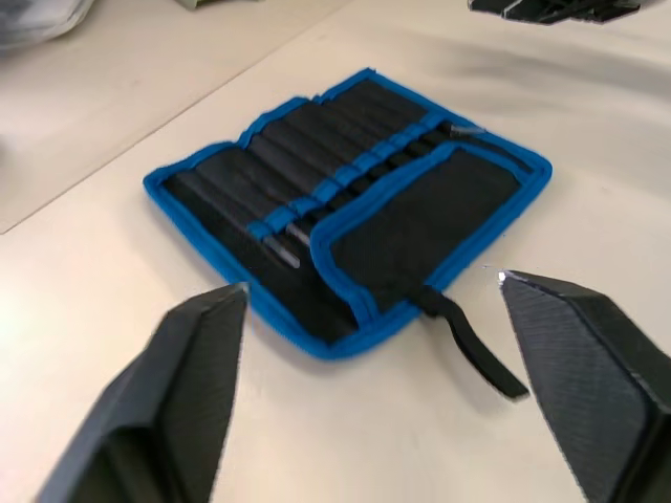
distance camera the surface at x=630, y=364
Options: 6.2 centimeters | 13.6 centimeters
6.2 centimeters
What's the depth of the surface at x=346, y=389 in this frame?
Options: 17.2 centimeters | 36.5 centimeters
17.2 centimeters
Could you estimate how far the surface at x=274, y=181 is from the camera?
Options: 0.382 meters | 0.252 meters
0.252 meters
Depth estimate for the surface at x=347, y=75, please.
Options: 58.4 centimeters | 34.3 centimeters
34.3 centimeters
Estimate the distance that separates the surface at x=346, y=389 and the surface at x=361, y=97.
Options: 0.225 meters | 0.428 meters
0.225 meters
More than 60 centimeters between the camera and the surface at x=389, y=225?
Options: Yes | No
No
